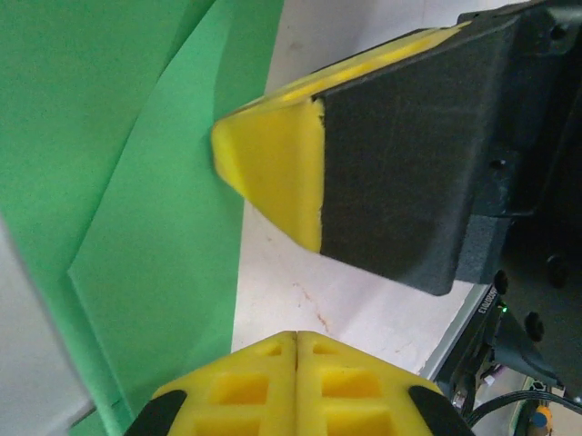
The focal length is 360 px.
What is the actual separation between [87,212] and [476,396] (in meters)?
0.37

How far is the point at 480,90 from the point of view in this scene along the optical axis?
64 mm

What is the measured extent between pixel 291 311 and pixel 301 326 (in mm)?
11

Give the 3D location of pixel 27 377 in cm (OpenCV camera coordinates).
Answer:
(-5.9, 3.6, 7.9)

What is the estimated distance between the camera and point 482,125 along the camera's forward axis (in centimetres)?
6.6

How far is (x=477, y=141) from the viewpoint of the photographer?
6.7cm

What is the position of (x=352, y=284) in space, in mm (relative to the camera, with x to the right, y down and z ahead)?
(28, 31, 166)

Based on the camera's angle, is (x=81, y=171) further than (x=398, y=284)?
No

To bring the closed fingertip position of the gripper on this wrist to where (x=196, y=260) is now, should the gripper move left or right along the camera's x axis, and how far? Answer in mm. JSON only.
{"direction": "left", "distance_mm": 29}

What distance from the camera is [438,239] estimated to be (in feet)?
0.25

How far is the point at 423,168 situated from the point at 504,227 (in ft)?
0.10

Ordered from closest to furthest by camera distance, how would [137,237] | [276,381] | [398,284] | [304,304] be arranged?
[276,381] < [137,237] < [304,304] < [398,284]

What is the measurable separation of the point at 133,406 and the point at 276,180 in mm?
76

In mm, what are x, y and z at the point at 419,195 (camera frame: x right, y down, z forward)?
(26, -4, 73)

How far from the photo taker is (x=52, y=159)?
75 mm

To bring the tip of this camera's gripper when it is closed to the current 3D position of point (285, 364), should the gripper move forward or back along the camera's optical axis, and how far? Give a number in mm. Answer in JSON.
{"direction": "back", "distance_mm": 21}

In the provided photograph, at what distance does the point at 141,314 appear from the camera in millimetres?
96

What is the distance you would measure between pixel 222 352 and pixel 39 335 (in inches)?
2.15

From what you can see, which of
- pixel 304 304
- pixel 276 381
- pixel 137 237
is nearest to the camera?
pixel 276 381

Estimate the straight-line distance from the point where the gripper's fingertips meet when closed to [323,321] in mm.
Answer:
64

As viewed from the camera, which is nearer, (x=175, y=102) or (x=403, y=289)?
(x=175, y=102)

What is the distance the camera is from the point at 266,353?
8.0cm

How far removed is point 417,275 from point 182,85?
0.245 feet

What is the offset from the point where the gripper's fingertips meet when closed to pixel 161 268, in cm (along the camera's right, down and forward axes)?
(-3.7, -2.1, 0.3)

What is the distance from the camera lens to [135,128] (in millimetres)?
85

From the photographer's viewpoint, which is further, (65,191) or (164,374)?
(164,374)

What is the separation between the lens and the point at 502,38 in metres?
0.06
